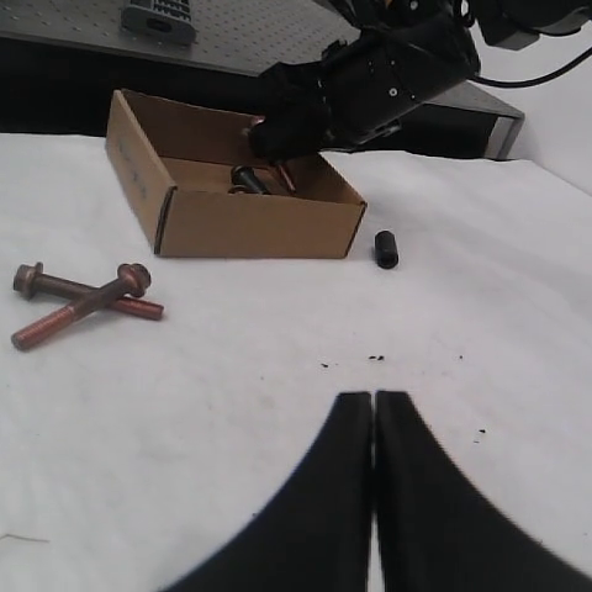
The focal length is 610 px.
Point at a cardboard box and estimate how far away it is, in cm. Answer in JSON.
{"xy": [174, 151], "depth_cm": 51.4}
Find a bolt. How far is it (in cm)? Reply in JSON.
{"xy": [133, 280], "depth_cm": 33.3}
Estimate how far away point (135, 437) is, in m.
0.273
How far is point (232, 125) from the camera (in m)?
0.526
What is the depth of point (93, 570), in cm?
22.0
